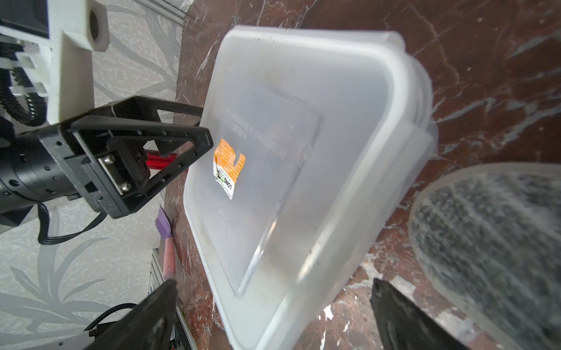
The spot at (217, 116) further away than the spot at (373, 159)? Yes
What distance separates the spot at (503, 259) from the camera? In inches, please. 3.4
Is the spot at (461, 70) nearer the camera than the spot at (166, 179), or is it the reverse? spot at (461, 70)
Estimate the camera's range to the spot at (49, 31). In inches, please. 5.0
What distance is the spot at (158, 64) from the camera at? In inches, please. 24.8
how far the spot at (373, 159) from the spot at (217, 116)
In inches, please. 5.2
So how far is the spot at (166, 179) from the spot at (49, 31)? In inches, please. 4.4
